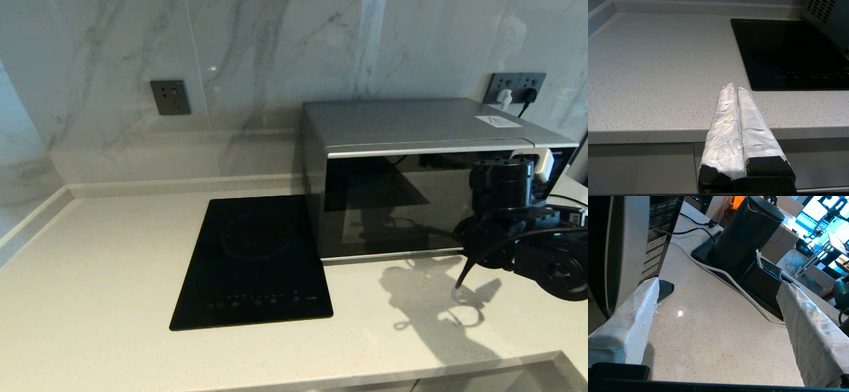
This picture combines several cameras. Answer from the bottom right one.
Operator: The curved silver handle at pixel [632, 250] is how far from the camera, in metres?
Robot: 0.165 metres.
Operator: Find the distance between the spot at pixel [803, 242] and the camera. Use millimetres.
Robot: 3079 millimetres.
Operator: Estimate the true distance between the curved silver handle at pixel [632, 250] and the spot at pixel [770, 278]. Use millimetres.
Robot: 384 millimetres.
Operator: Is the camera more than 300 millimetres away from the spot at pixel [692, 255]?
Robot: Yep.
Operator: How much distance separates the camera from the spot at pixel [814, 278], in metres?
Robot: 2.294 metres.
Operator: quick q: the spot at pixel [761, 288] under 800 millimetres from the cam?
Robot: Yep.
